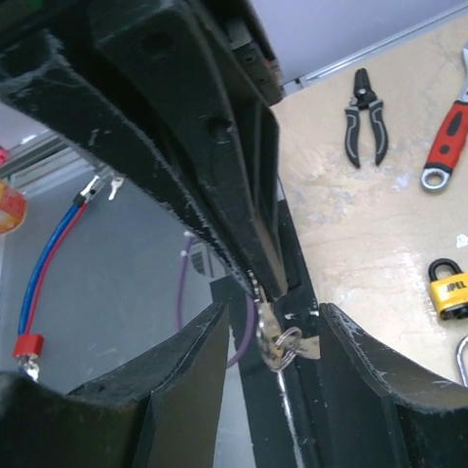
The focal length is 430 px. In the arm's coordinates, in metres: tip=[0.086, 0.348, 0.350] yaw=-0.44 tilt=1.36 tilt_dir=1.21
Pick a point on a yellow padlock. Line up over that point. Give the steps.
Yellow padlock: at (456, 296)
Where the gripper would land: (390, 426)
Gap right in the image ≈ 0.084 m
Gap up in the image ≈ 0.113 m
Image right, in the arm's axes = (cos(yaw), sin(yaw)) = (cos(-0.44), sin(-0.44)) = (0.905, -0.426)
Image up, in the arm's axes = (-sin(yaw), cos(yaw)) = (0.426, 0.905)
Move = gap right · image right + gap up · image up = 0.084 · (0.905, -0.426) + 0.113 · (0.426, 0.905) = (0.124, 0.066) m
New position = tip + move = (0.086, 0.348) + (0.124, 0.066) = (0.210, 0.414) m
Length of the move = √(0.124² + 0.066²) = 0.140 m
Lined up already (within 0.02 m)? 0.140 ≥ 0.02, so no
